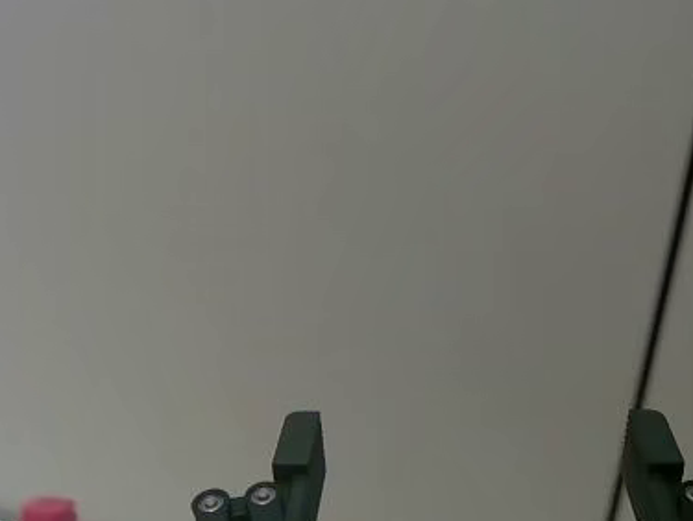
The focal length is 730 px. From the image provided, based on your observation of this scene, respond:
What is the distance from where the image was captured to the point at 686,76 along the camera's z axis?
22.6 centimetres

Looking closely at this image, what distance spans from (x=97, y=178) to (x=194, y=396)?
0.106m

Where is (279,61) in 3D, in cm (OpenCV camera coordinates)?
(-2.4, -7.2, 27.2)

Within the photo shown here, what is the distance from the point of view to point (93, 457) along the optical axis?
0.382 metres

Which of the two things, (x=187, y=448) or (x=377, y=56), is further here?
(x=187, y=448)

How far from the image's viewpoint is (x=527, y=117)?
0.248 m

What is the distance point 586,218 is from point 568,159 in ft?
0.074

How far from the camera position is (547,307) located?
0.270 m

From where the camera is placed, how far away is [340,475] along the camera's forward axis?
33.3 centimetres

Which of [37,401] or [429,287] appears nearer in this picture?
[429,287]

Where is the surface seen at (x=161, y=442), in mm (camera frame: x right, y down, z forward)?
(-89, 89, 362)

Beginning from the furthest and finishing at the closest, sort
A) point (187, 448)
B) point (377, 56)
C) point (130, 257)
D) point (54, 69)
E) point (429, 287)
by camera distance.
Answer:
point (187, 448) → point (130, 257) → point (54, 69) → point (429, 287) → point (377, 56)

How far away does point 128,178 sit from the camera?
0.312m

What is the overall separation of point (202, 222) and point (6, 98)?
9.7 cm

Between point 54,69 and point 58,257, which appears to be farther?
point 58,257

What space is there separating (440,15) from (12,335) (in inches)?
10.13

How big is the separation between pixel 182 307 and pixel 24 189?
0.085 metres

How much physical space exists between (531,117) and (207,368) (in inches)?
7.18

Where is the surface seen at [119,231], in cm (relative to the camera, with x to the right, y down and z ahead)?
(-9.6, -1.2, 32.4)

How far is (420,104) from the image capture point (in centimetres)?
25.9

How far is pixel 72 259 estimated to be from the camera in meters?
0.338

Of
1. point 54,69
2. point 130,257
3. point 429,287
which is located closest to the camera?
point 429,287

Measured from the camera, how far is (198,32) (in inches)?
10.96
